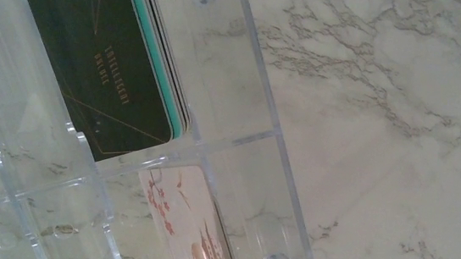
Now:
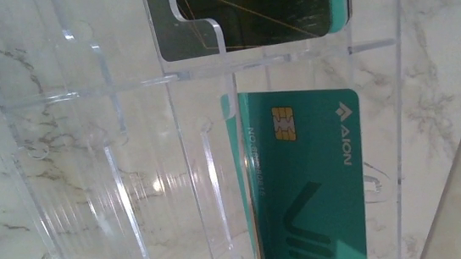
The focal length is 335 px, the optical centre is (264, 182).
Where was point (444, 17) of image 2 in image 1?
out of view
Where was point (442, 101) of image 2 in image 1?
out of view
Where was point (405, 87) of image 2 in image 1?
out of view
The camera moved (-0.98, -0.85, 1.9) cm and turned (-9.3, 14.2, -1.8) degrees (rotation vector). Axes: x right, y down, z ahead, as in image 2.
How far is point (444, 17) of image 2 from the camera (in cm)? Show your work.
Same point in image 1: out of view, so can't triangulate
Estimated depth ≈ 31.0 cm
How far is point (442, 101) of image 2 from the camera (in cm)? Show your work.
Same point in image 1: out of view, so can't triangulate
Estimated depth ≈ 34.4 cm
